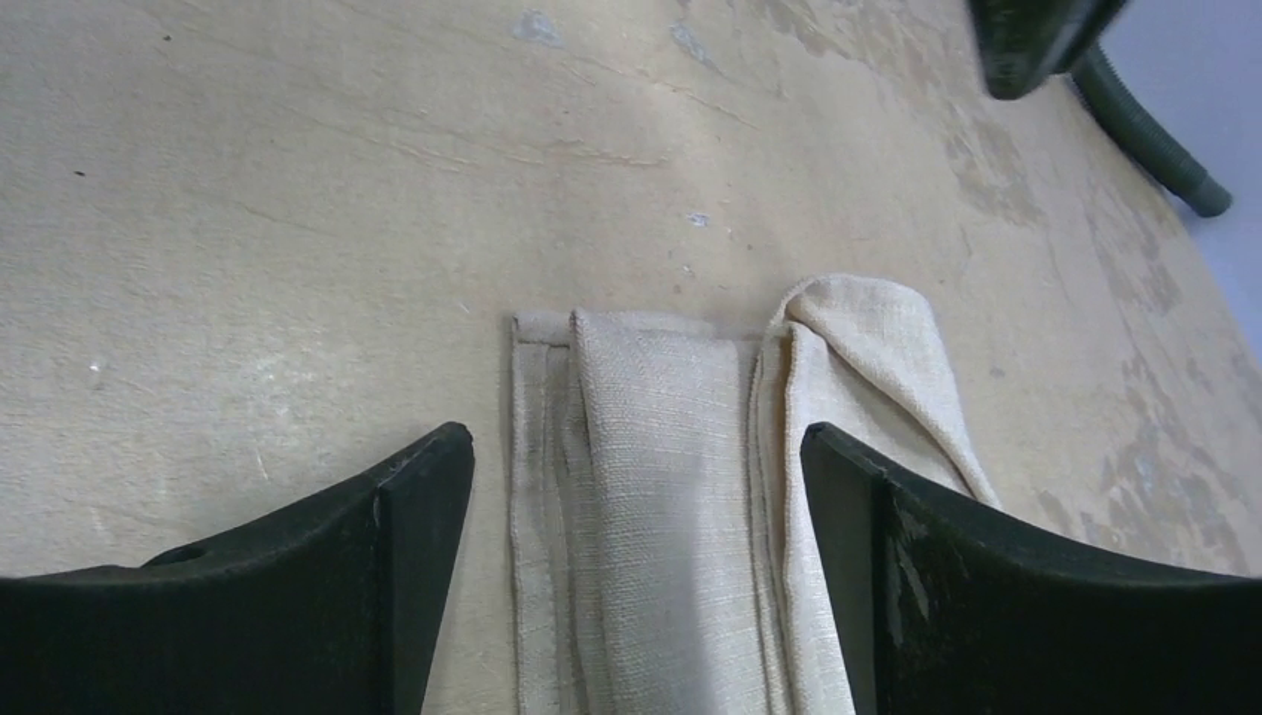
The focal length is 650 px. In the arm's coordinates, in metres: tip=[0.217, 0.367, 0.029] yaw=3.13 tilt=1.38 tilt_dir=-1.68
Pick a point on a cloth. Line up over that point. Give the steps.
Cloth: at (671, 595)
Spot straight below the gripper: (624, 441)
Offset right in the image ≈ 0.017 m
Offset up in the image ≈ -0.033 m
Image right, in the arm's axes = (cos(yaw), sin(yaw)) = (cos(3.13), sin(3.13)) = (-1.000, 0.012)
Image up, in the arm's axes = (-sin(yaw), cos(yaw)) = (-0.012, -1.000)
Move = offset right × image right + offset up × image up = 0.017 × (-1.000, 0.012) + (-0.033) × (-0.012, -1.000) = (-0.017, 0.033) m
New position = tip + move = (0.217, 0.367) + (-0.017, 0.033) = (0.200, 0.400) m
Distance to move = √((-0.017)² + 0.033²) = 0.037 m
Lined up already (within 0.02 m)? 0.037 ≥ 0.02, so no
